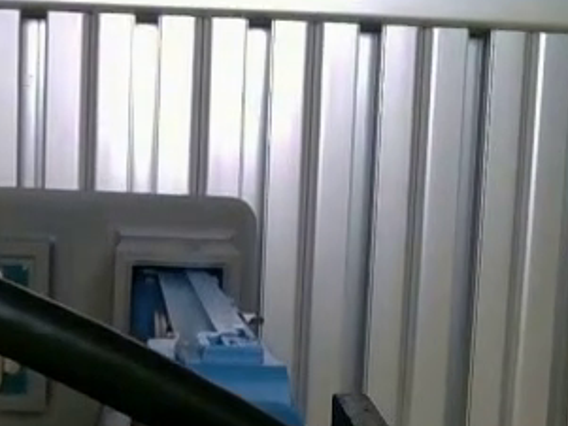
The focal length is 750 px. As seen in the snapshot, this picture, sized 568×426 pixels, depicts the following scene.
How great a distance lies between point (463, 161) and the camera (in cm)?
28.4

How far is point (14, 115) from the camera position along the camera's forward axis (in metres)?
0.252

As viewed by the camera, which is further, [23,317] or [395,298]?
[395,298]

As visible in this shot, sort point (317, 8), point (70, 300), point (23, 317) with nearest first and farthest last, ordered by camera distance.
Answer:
point (23, 317) → point (70, 300) → point (317, 8)

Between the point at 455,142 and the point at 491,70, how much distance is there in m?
0.029

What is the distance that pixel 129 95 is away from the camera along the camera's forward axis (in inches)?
10.21

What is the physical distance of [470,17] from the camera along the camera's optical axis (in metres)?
0.281

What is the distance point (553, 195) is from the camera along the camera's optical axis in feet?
0.954

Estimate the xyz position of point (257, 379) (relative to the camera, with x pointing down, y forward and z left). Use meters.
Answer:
(0.025, 0.111, 0.004)

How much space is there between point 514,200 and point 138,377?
24.0 cm

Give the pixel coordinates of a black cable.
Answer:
(12, 319)

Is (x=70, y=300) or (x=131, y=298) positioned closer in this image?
(x=131, y=298)

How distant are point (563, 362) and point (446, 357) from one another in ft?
0.150

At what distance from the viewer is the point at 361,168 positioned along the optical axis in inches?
10.91

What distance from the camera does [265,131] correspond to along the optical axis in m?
0.269

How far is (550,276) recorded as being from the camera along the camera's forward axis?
0.292m

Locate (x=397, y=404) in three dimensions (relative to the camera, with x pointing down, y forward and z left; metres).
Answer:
(0.071, 0.283, -0.041)

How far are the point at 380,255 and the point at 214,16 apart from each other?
0.105 metres
